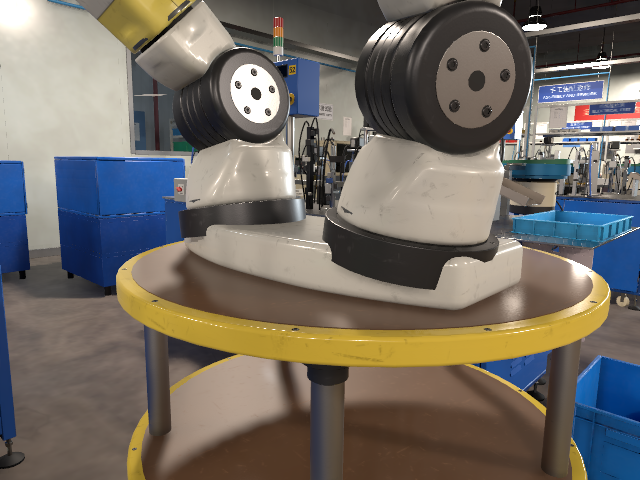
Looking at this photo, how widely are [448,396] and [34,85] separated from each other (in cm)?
538.0

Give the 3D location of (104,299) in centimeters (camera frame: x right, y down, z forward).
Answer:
(-159.1, 43.9, 353.3)

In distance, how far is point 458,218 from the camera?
15.70 inches

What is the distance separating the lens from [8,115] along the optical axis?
15.267 feet

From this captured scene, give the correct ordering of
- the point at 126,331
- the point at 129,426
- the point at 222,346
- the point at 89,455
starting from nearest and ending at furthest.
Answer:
the point at 222,346 → the point at 89,455 → the point at 129,426 → the point at 126,331

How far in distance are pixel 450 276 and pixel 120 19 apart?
460 millimetres

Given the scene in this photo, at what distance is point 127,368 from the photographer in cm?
237.0

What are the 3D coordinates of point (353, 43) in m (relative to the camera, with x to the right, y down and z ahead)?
(0.572, -3.356, 8.175)

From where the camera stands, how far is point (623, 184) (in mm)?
3874

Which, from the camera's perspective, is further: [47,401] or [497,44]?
[47,401]

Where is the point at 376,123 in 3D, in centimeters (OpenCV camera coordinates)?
(5.4, -11.2, 46.0)

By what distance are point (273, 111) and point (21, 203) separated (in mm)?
4158

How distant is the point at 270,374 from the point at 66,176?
3.695m

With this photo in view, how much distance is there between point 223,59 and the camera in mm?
573

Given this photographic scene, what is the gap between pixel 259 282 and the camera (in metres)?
0.493

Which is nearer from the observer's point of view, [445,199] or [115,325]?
[445,199]

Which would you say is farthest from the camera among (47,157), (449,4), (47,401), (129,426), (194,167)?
(47,157)

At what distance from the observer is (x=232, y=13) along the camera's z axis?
20.856 feet

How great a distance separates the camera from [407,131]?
40.8cm

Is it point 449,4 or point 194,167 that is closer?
point 449,4

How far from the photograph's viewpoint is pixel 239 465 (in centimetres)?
55.5

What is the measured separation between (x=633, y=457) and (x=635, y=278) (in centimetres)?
238.1

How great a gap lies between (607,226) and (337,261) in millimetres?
1360
